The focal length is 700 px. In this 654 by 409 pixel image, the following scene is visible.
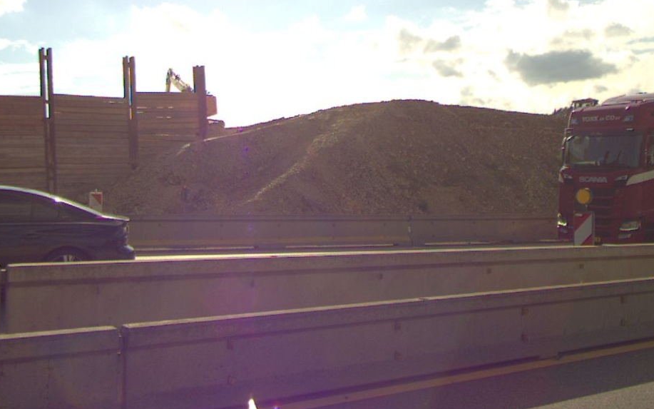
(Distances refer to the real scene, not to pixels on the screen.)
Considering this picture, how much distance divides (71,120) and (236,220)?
10767mm

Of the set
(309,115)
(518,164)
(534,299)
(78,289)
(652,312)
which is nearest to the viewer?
(78,289)

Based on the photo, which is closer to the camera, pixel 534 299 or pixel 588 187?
pixel 534 299

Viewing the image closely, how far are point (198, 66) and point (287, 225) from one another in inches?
485

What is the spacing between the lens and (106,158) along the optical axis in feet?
82.3

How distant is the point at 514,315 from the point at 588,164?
14499mm

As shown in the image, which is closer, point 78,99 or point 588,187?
point 588,187

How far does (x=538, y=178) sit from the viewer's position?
98.3 feet

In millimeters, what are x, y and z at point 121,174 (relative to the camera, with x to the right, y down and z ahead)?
(-6770, -932, 22441)

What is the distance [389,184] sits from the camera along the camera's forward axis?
24.9 metres

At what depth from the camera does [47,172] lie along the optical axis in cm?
2367

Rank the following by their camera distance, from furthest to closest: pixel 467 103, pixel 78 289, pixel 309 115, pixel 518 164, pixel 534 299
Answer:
pixel 467 103 > pixel 518 164 > pixel 309 115 > pixel 534 299 > pixel 78 289

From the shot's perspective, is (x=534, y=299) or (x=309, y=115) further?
(x=309, y=115)

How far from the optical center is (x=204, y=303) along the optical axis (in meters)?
6.40

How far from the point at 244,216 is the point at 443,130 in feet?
52.0

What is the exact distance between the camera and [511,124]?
111ft

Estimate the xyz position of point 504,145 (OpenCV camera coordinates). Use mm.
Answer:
(7664, -2515, 31875)

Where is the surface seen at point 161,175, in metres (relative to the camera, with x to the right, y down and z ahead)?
(-5.22, -0.86, 21.61)

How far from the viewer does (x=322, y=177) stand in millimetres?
23544

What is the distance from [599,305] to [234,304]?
11.8 feet

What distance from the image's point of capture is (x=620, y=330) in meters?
7.39

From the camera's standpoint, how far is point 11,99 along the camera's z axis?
900 inches

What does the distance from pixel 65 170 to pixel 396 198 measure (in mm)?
11670
